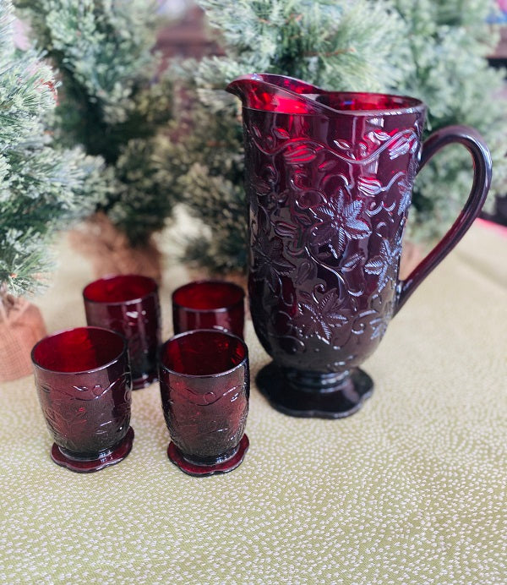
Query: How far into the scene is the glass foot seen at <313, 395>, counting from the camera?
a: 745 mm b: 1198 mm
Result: a: 745 mm
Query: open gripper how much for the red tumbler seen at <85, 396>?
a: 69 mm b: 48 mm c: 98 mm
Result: a: 69 mm
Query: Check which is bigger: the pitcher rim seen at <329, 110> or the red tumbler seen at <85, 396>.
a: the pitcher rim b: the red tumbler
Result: a: the pitcher rim
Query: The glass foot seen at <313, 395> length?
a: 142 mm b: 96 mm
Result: b: 96 mm
